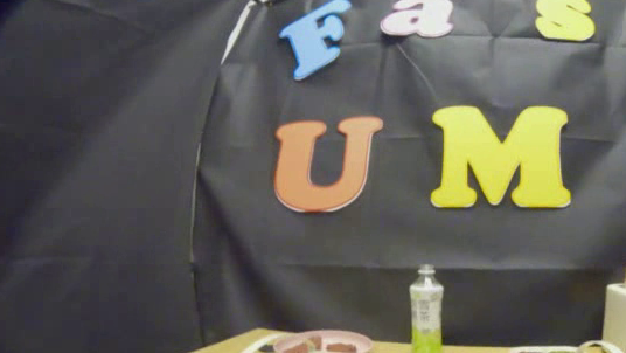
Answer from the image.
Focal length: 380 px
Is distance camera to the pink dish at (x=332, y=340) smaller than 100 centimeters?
yep

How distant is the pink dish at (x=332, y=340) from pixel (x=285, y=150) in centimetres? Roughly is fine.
59 centimeters

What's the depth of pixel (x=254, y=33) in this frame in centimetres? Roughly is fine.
127 centimeters

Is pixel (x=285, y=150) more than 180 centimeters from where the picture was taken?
nope

